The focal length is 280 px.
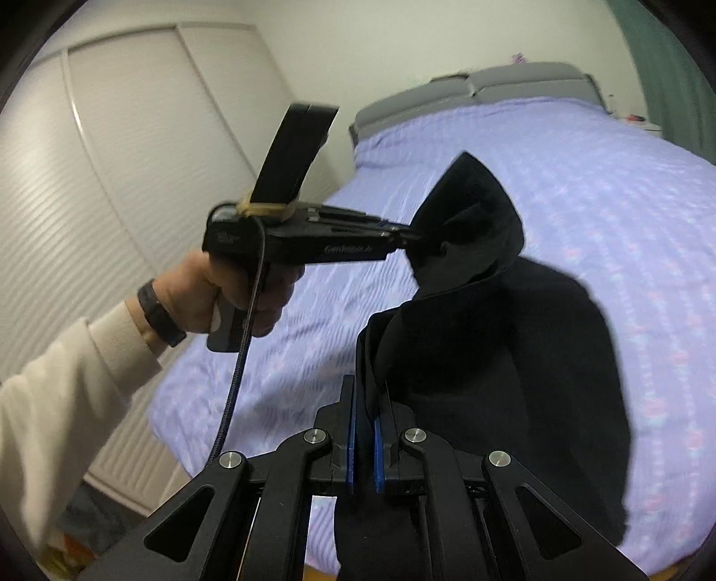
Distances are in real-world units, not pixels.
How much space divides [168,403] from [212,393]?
0.445 feet

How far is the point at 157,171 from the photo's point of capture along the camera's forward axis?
3.091 feet

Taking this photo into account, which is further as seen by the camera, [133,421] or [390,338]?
[133,421]

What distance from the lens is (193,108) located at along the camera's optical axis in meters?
1.062

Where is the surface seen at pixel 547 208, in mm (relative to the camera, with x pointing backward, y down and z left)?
(-351, -160, -311)

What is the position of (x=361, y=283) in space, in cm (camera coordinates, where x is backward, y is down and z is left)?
(-42.7, -3.6, -0.7)

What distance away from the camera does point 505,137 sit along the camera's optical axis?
77.2 cm

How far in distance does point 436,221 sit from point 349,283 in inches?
9.88

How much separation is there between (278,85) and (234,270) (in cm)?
240.0

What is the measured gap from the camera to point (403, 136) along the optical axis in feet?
4.194

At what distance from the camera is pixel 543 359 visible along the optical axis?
0.579 ft

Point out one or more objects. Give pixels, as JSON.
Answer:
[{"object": "grey headboard", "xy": [492, 85]}, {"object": "bed", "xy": [604, 201]}, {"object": "pants", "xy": [492, 335]}]

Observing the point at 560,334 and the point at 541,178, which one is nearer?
the point at 560,334

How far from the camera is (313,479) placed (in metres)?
0.063

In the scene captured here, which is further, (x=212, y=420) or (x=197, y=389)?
(x=197, y=389)

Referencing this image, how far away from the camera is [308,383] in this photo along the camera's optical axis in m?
0.318

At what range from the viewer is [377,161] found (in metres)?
1.240
